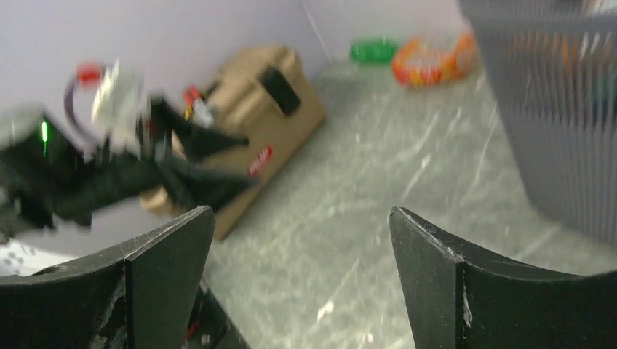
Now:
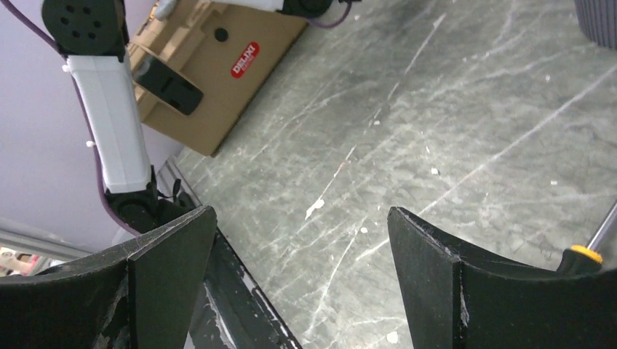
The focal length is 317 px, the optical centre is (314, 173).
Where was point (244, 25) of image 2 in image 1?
[263, 133]
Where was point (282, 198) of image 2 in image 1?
[294, 297]
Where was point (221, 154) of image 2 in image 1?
[230, 241]
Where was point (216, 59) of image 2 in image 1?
[237, 161]
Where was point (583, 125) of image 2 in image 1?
hidden
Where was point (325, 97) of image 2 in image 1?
[331, 205]
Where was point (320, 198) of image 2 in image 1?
[330, 301]
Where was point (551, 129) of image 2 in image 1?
hidden
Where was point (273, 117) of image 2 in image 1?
[283, 214]
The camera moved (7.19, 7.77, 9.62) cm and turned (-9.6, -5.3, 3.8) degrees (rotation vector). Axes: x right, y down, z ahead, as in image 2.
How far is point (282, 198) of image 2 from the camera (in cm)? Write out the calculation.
Same point in image 1: (294, 297)
Lens distortion: small
Corrected for the turn = (294, 297) rotated by (9.6, 5.3, -3.8) degrees = (330, 239)
Shift in x = 330 − 282 = 48 px
Pixels from centre = 330 − 314 = 16 px
Depth = (focal length × move right − pixels from centre × move ahead) / shift = (317 × 7.19 − 16 × 9.62) / 48 = (2279.23 − 153.92) / 48 = 2125.31 / 48 = 44.3 cm
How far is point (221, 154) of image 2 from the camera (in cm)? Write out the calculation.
Same point in image 1: (230, 241)
Lens distortion: small
Corrected for the turn = (230, 241) rotated by (9.6, 5.3, -3.8) degrees = (265, 190)
Shift in x = 265 − 221 = 44 px
Pixels from centre = 265 − 314 = -49 px
Depth = (focal length × move right − pixels from centre × move ahead) / shift = (317 × 7.19 − (-49) × 9.62) / 44 = (2279.23 − (-471.38)) / 44 = 2750.61 / 44 = 62.5 cm
